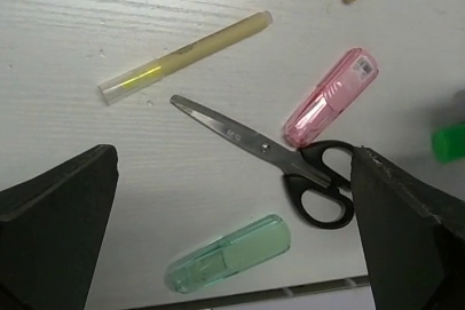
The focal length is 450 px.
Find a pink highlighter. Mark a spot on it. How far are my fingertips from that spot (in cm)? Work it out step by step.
Where the fingertips would meet: pixel (231, 156), depth ≈ 14.9 cm
Pink highlighter: pixel (356, 68), depth ≈ 32.1 cm
Forward = object depth − fingertip depth = 32.1 − 14.9 = 17.2 cm
Right of the fingertips ≈ 8.3 cm
Down from the fingertips ≈ -4.4 cm
Straight-line distance = √(forward² + right² + down²) = √(17.2² + 8.3² + (-4.4)²) = 19.6 cm
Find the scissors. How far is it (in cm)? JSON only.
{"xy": [306, 171], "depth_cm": 32.0}
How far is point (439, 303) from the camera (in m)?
0.08
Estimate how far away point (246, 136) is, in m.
0.30
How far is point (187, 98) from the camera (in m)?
0.29
